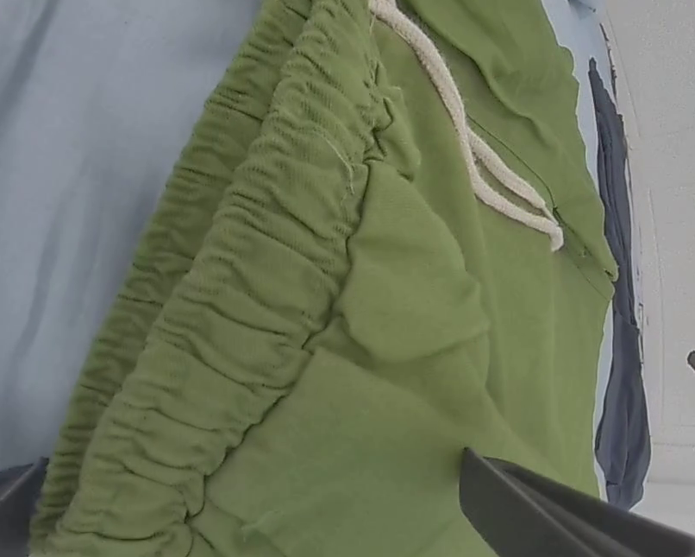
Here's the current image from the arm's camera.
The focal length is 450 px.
The distance between the lens and pixel (652, 214) is 0.925 m.
Pixel (2, 167) has a depth from the camera of 0.071 m.
Pixel (500, 144) sits 0.215 m from the camera.
Out of pixel (55, 93) and pixel (551, 166), closest to the camera is pixel (55, 93).
Looking through the camera, pixel (37, 484) is about 0.069 m away.
The depth of pixel (608, 19) is 1.057 m.
The 3D distance between pixel (37, 484) and pixel (551, 166) comes to 0.281 m.
